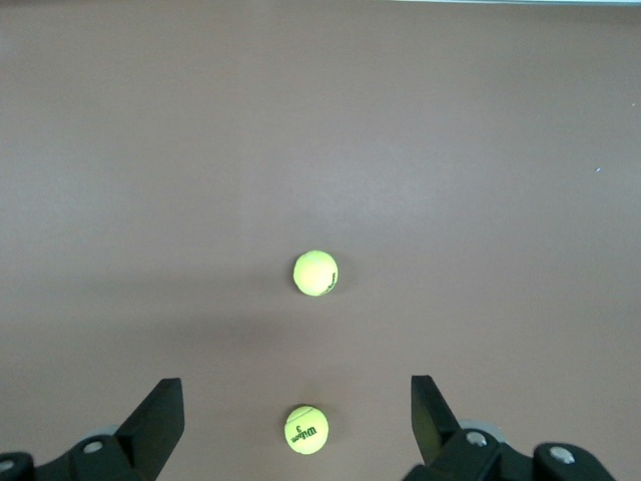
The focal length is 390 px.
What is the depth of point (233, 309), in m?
0.619
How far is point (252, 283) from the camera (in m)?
0.619
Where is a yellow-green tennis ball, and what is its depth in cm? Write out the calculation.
Location: (305, 426)
Edge pixels: (284, 430), (328, 430)
Size in pixels = 328 - 284 = 44 px
Real size ≈ 6.5 cm
Distance from the camera = focal length * real size / size in pixels = 390 * 6.5 / 44 = 57.6 cm
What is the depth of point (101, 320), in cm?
61.2
